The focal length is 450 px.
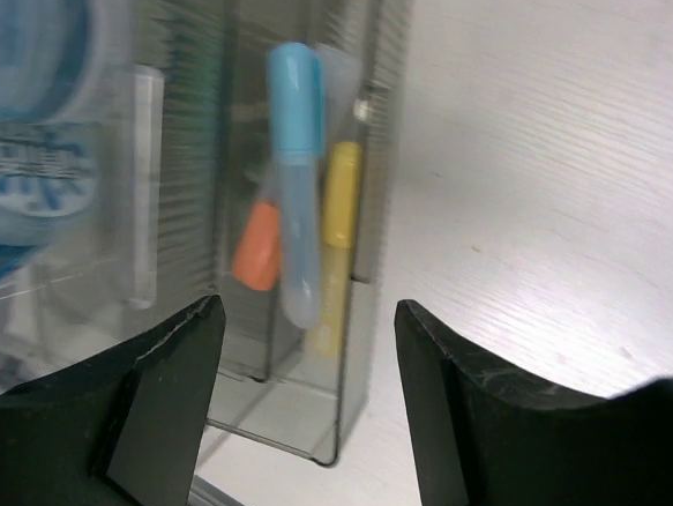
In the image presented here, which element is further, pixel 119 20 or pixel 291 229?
pixel 291 229

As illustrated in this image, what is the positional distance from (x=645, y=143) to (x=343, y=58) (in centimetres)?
15.2

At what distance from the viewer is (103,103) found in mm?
159

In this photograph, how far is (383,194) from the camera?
0.880ft

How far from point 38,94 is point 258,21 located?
0.165 meters

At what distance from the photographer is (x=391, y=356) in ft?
0.947

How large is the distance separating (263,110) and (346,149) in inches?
3.92

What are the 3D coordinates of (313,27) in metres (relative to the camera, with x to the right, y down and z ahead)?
(-0.013, -0.129, 0.260)

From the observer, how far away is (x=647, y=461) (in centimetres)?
4.0

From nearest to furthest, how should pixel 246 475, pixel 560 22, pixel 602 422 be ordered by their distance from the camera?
pixel 602 422 < pixel 560 22 < pixel 246 475

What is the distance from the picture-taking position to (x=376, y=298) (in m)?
0.284

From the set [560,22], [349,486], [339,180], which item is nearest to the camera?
[339,180]

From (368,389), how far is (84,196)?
8.12 inches

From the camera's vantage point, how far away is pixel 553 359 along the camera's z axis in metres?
0.257

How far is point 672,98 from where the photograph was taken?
0.702 feet

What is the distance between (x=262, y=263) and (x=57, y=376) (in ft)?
0.448

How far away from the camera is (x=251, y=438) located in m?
0.341

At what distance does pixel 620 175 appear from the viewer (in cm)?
22.7

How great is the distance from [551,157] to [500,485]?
0.685 feet

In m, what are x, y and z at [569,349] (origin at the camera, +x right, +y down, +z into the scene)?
(0.129, 0.053, 0.252)

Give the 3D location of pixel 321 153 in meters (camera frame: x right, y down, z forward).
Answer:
(-0.007, -0.043, 0.197)

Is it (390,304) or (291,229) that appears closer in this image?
(291,229)
